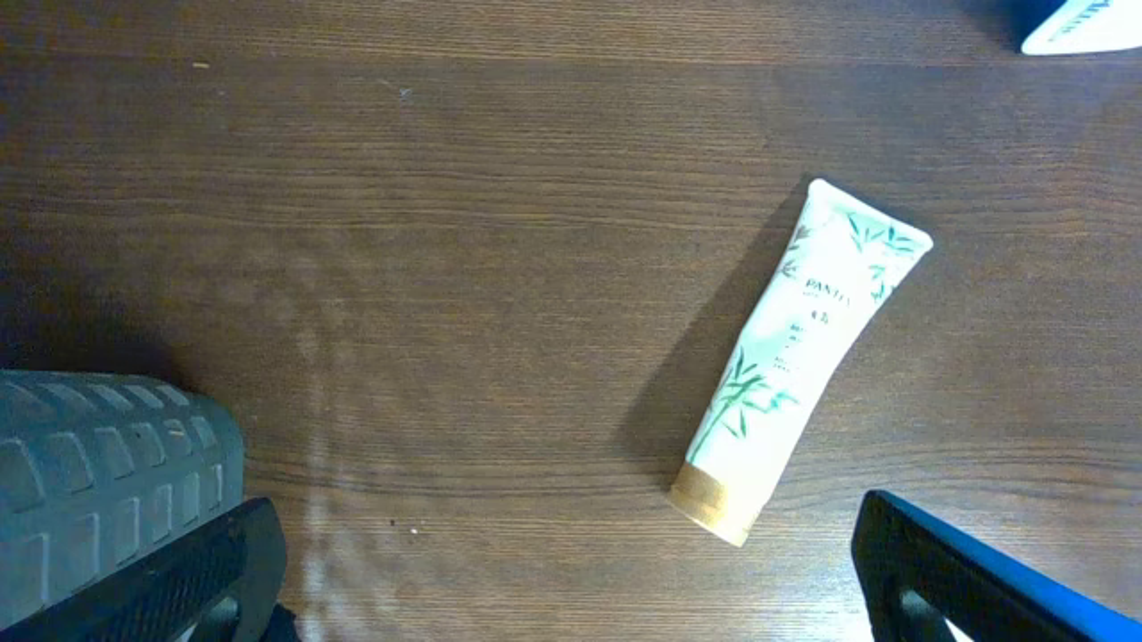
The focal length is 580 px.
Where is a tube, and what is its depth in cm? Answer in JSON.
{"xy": [853, 250], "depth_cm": 33.4}
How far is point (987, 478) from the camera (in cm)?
35.3
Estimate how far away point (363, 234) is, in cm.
35.6
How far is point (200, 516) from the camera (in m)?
0.285
